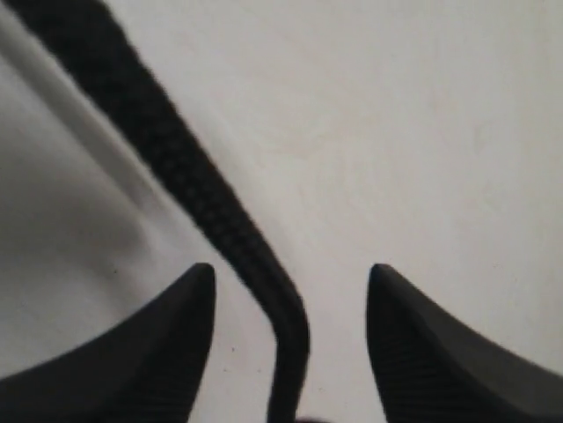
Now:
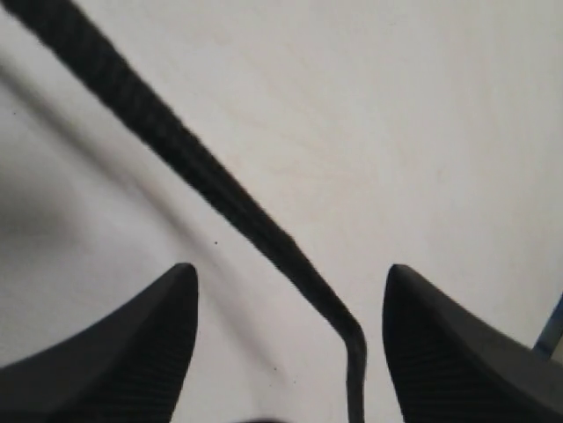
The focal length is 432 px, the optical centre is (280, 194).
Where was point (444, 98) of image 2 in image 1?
[498, 22]
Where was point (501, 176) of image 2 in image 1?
[556, 150]
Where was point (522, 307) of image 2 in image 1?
[557, 319]
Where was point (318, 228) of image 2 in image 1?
[310, 160]
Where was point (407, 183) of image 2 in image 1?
[437, 128]
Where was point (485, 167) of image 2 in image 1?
[537, 133]
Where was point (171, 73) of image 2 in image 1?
out of view
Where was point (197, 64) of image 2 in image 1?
out of view
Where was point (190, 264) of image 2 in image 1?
on the gripper
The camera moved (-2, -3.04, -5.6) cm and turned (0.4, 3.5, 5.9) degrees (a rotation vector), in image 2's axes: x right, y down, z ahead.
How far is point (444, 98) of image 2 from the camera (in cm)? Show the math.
In image 1: (498, 22)
Lens distortion: small
With the camera's turn undone = (498, 22) rotated by (-0.4, -3.5, -5.9) degrees = (447, 11)
Disparity in y = 11 - 98 = -87 px
Pixels from centre = 11 - 194 = -183 px
Depth = (focal length × move down - pixels from centre × move ahead) / disparity = (432 × (-3.04) - (-183) × (-5.6)) / (-87) = (-1313.28 - 1024.8) / (-87) = -2338.08 / (-87) = 26.9 cm
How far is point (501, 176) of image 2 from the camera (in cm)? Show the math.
In image 1: (556, 150)
Lens distortion: small
With the camera's turn undone = (556, 150) rotated by (-0.4, -3.5, -5.9) degrees = (514, 129)
Disparity in y = 129 - 176 = -47 px
Pixels from centre = 129 - 194 = -65 px
Depth = (focal length × move down - pixels from centre × move ahead) / disparity = (432 × (-3.04) - (-65) × (-5.6)) / (-47) = (-1313.28 - 364) / (-47) = -1677.28 / (-47) = 35.7 cm
